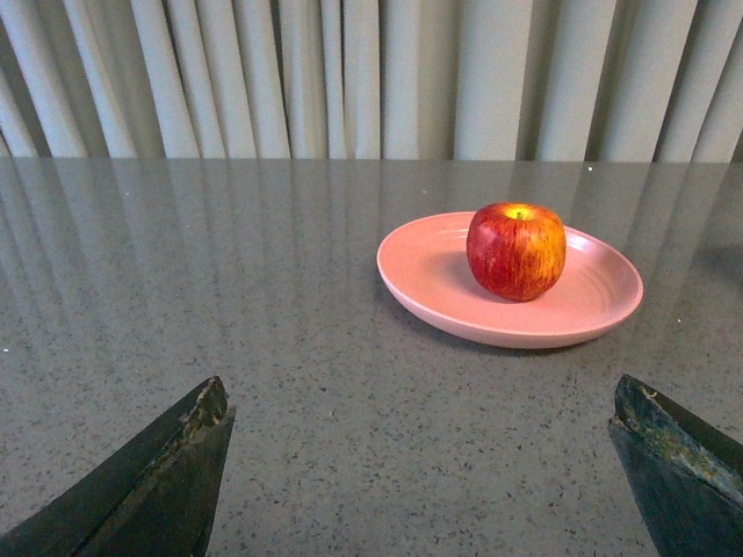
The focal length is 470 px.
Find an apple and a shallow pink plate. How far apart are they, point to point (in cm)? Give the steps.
Apple: at (517, 243), depth: about 31.0 cm
Shallow pink plate: at (422, 258), depth: about 39.8 cm
Difference in the image plane: about 5.5 cm
Depth difference = 39.8 - 31.0 = 8.8 cm
Distance = sqrt(difference in the image plane^2 + depth difference^2) = sqrt(5.5^2 + 8.8^2) = 10.4 cm
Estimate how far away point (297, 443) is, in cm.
23.4
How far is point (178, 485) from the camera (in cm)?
7.8
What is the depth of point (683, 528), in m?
0.080
